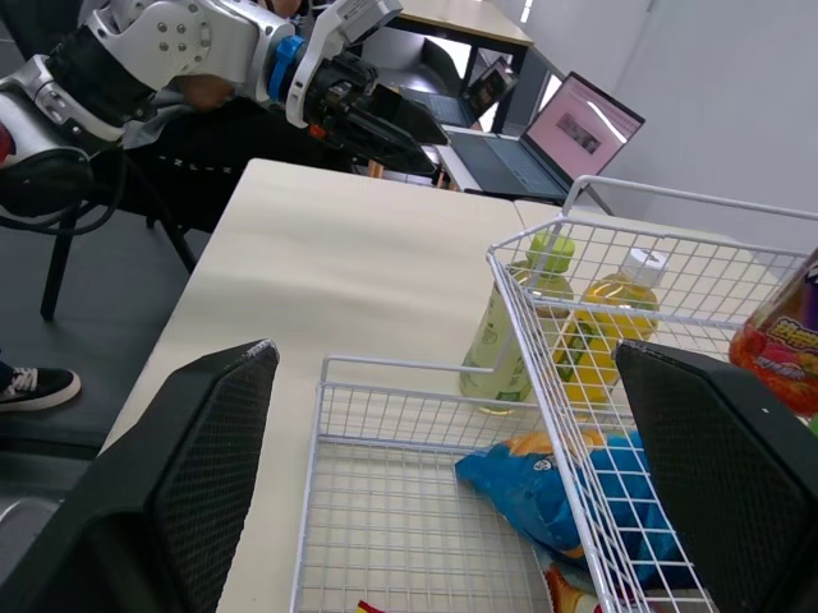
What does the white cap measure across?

2.5 centimetres

